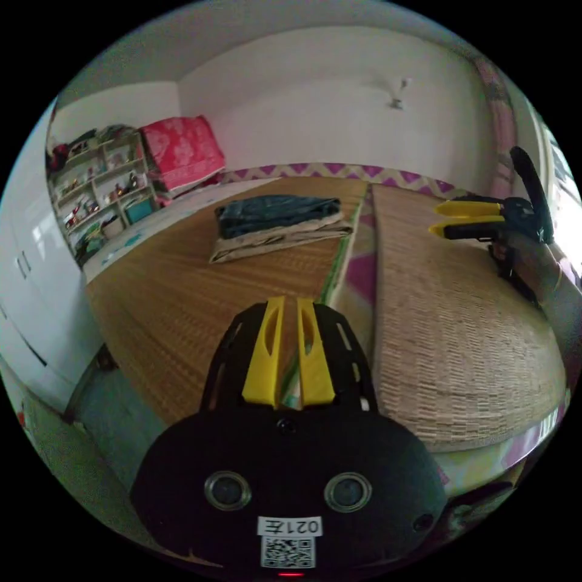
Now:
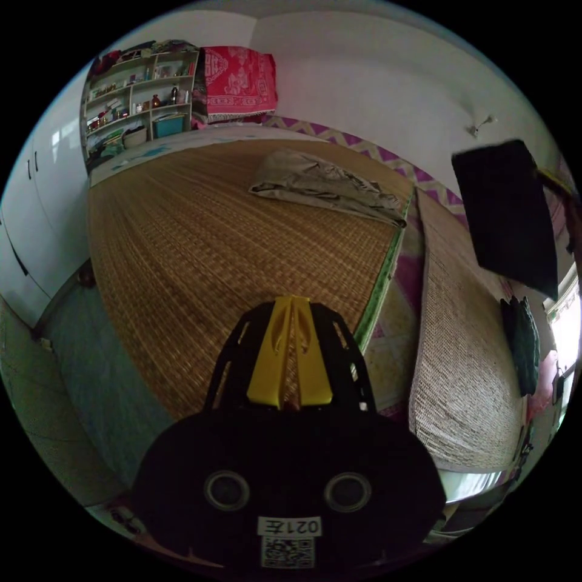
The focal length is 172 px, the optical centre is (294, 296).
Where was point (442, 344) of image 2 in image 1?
[413, 324]
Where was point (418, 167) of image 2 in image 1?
[365, 164]
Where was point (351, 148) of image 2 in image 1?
[301, 175]
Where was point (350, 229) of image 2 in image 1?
[293, 259]
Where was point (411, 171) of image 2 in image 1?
[361, 172]
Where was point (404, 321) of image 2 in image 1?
[360, 319]
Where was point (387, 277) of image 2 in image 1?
[332, 287]
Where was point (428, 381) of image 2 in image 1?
[398, 366]
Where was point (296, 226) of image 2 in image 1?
[246, 275]
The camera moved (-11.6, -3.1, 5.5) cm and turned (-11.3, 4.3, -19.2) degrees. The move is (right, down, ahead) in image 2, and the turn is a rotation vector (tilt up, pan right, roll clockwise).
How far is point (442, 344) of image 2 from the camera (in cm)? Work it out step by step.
In image 1: (413, 324)
Lens distortion: too large to triangulate
Estimated depth ~ 26.9 cm
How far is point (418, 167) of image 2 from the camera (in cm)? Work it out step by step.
In image 1: (365, 164)
Lens distortion: too large to triangulate
Estimated depth ~ 114.0 cm
